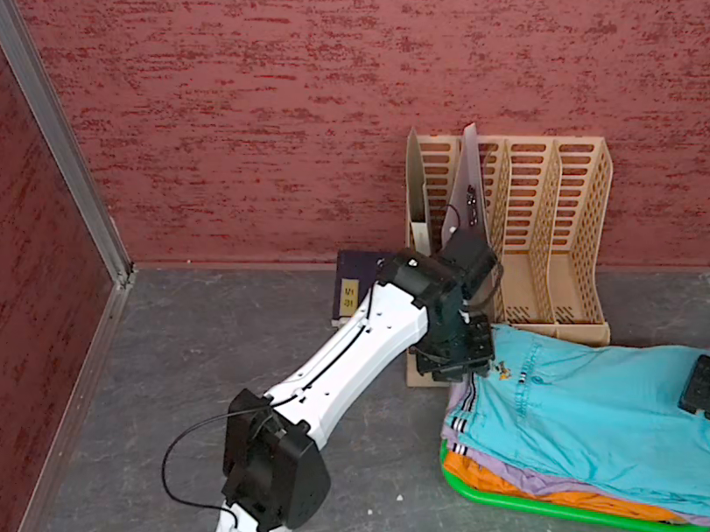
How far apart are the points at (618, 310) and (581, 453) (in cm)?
43.4
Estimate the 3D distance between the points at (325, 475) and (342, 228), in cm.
67.6
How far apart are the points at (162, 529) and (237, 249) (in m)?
0.553
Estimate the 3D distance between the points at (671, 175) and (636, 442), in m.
0.522
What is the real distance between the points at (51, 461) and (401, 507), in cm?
57.8
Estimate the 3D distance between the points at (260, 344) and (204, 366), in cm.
10.2
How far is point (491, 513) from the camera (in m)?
0.918
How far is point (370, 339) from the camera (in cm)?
62.2
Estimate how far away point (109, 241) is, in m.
1.187
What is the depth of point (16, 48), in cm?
90.2
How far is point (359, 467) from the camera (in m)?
0.969
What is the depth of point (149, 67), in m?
0.955
